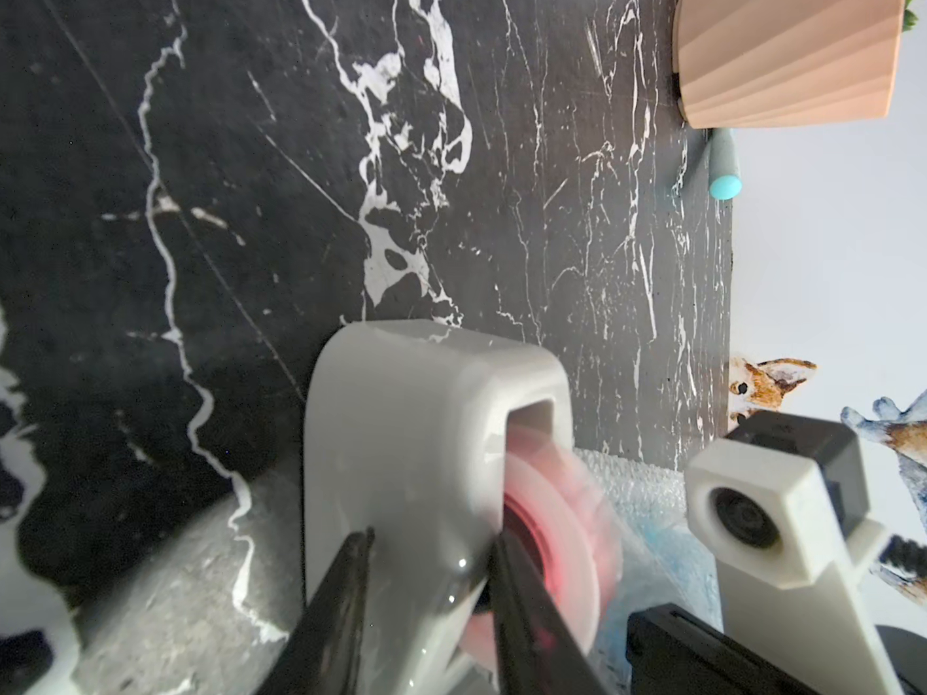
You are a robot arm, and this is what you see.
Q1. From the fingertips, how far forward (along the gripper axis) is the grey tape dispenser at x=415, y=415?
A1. About 1.0 cm, forward only.

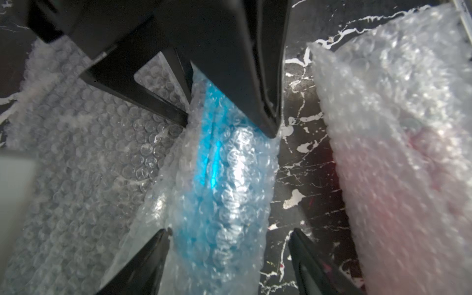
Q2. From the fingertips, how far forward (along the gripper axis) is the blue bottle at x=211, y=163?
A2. About 1.7 cm, forward only.

